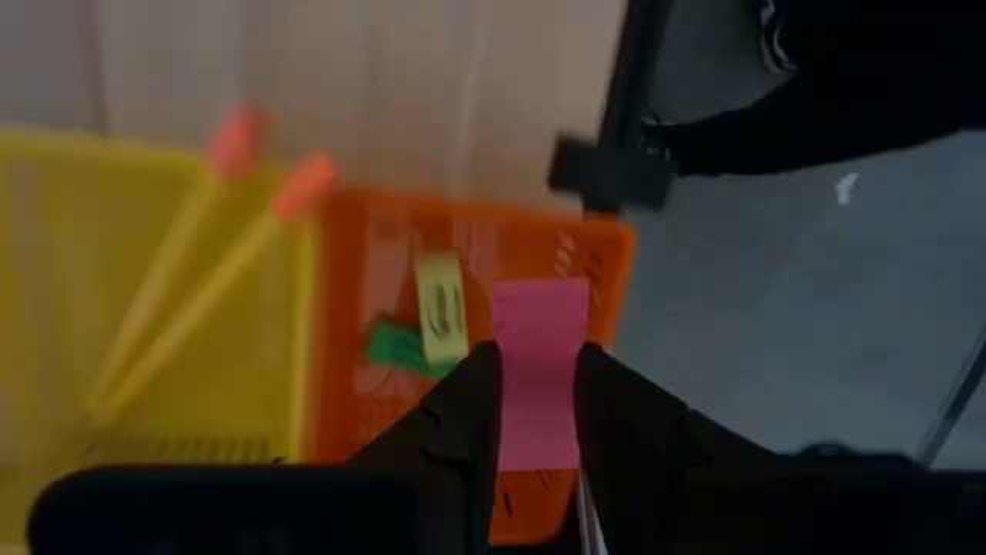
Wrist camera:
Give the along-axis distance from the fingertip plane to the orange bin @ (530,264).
139 millimeters.
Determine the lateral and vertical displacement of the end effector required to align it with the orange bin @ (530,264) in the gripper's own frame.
The gripper should go 6 millimeters to the right and 21 millimeters down.
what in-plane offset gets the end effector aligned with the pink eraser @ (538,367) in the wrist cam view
Left by 1 millimeter / up by 2 millimeters.
